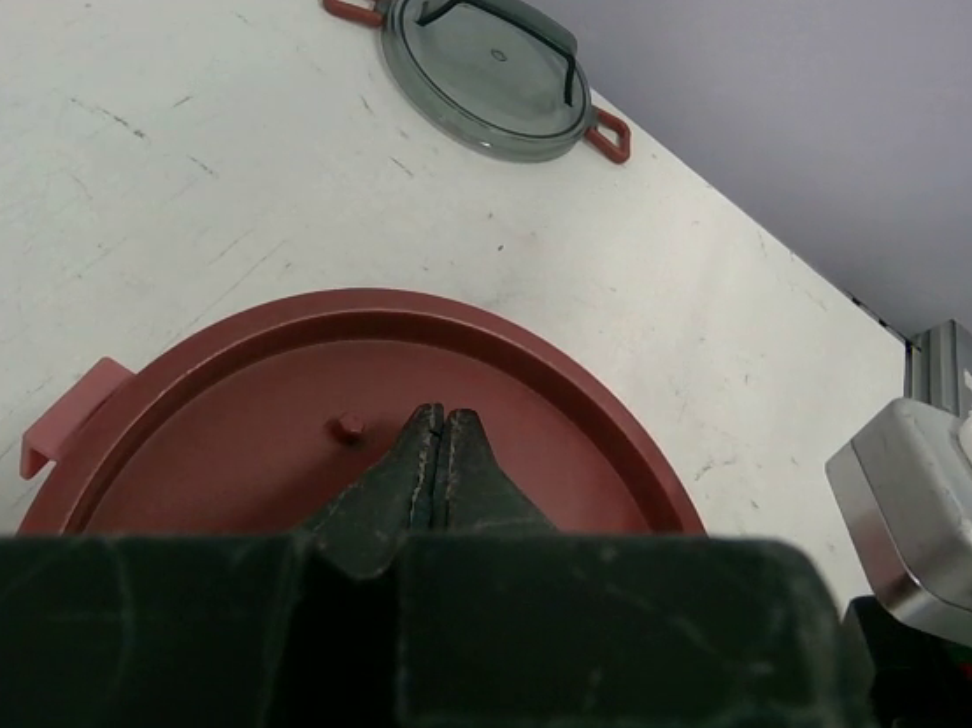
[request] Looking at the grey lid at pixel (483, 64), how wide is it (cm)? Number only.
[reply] 9.0
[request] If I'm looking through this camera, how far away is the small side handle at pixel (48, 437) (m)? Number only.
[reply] 0.122
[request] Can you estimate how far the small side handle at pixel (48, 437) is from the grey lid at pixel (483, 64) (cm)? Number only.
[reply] 36.3
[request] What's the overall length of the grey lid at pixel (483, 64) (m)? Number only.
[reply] 0.139
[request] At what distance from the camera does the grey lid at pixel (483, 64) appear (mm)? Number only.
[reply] 420
